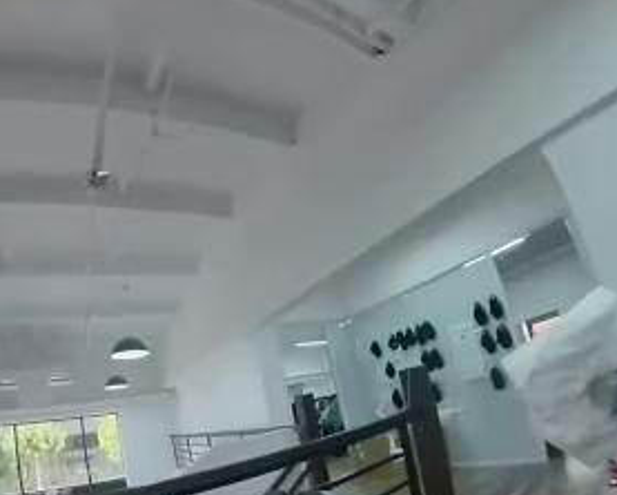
Question: Need depth of the surface at (174,27) from the camera. (Unit: m)
Answer: 2.12 m

Question: How far is the surface at (337,237) from me, looking through this camera (m)?
Answer: 2.65 m

Question: Of the surface at (259,235) and the surface at (47,119), is the latter farther from the camera? Return a boolean.
Answer: false

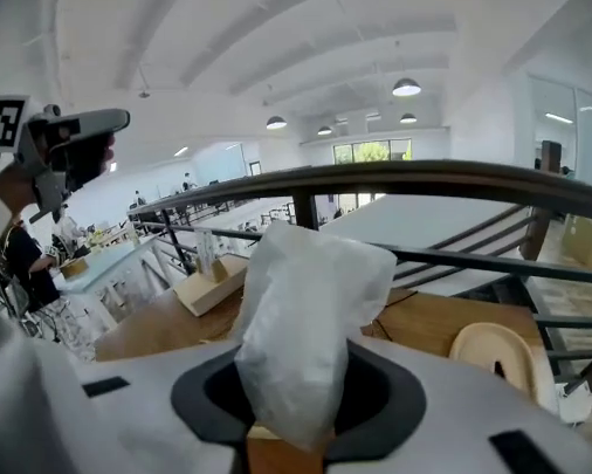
Question: Need depth of the surface at (228,81) from the camera. (Unit: m)
Answer: 3.51 m

Question: How far is the surface at (283,87) from me, looking through this camera (m)?
Answer: 4.16 m

Question: Of the surface at (447,192) and the surface at (235,95), is the latter farther from the camera? Return a boolean.
Answer: true

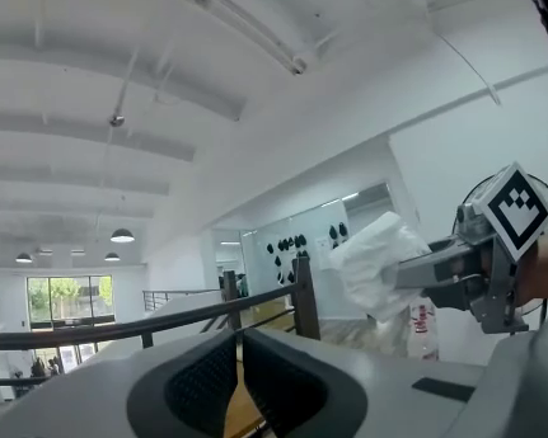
Question: Need depth of the surface at (188,151) from the camera. (Unit: m)
Answer: 3.61 m

Question: How far is the surface at (195,292) from me, looking through this camera (m)?
Answer: 3.77 m

Question: Of the surface at (310,248) and the surface at (307,151), is the latter farther from the camera? Return a boolean.
Answer: false

